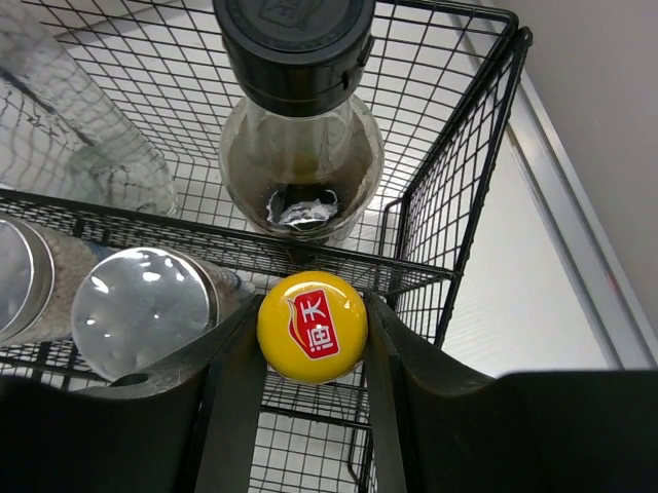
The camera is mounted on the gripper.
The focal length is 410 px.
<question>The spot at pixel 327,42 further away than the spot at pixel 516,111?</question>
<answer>nope</answer>
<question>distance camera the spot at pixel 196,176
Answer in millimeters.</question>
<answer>about 358 mm</answer>
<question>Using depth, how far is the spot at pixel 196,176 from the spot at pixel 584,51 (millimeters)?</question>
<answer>about 355 mm</answer>
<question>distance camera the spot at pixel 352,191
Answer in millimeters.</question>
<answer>about 153 mm</answer>
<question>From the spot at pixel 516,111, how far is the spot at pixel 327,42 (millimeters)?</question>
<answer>about 386 mm</answer>
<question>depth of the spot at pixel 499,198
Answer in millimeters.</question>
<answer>about 370 mm</answer>
